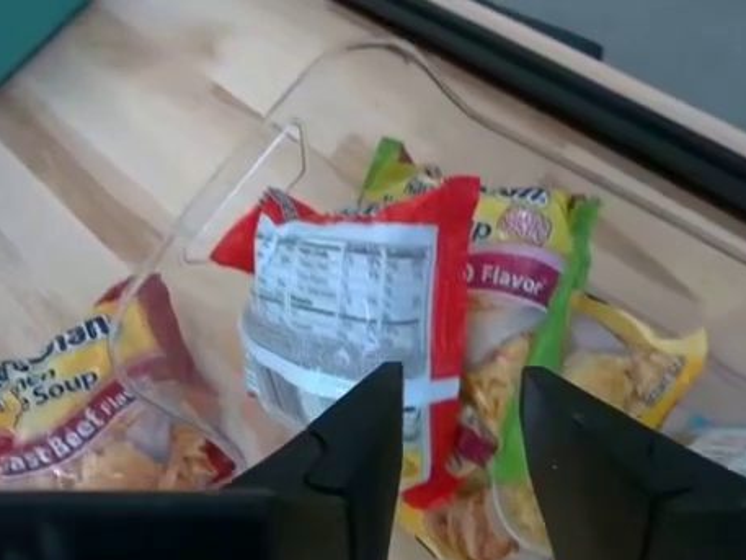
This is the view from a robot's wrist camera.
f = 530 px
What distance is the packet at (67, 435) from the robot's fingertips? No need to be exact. Approximately 23 centimetres
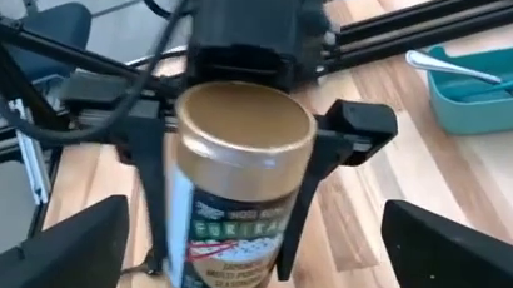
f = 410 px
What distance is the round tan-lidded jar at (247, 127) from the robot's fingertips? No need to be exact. Approximately 6 centimetres
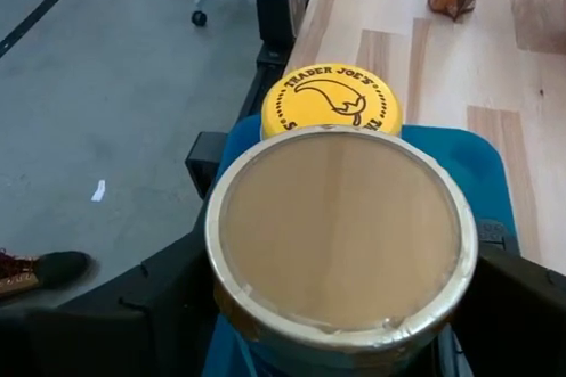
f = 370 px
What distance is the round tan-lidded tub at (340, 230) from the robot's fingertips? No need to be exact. Approximately 3 centimetres
